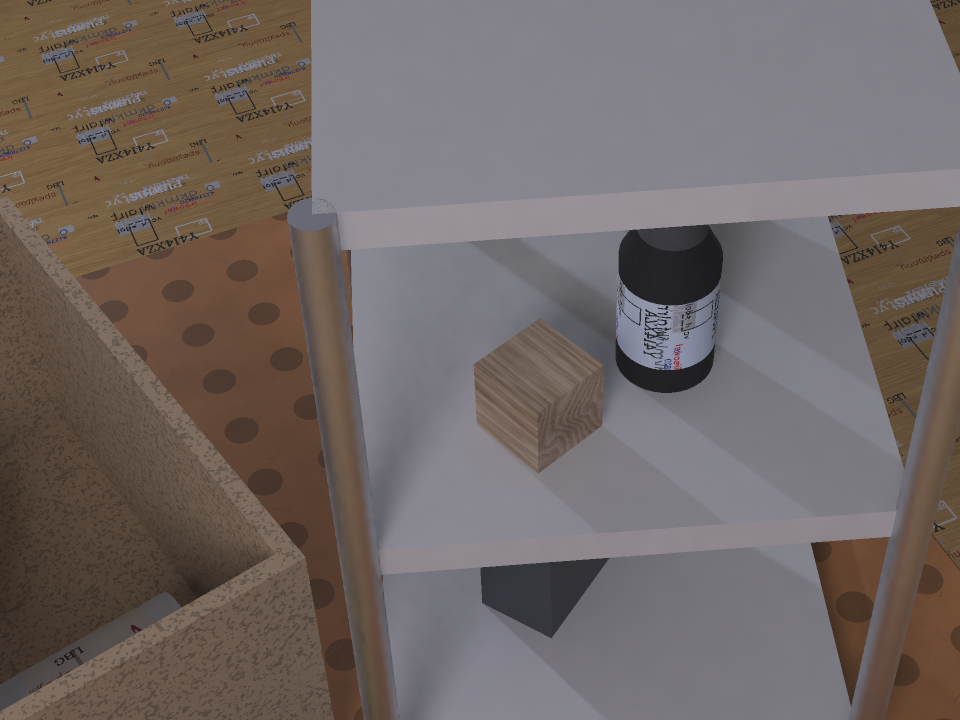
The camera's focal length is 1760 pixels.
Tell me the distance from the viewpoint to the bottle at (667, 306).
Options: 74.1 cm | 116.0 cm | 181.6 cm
74.1 cm
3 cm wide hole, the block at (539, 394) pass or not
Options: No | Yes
No
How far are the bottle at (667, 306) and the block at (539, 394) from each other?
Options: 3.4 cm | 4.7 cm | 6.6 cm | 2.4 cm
6.6 cm
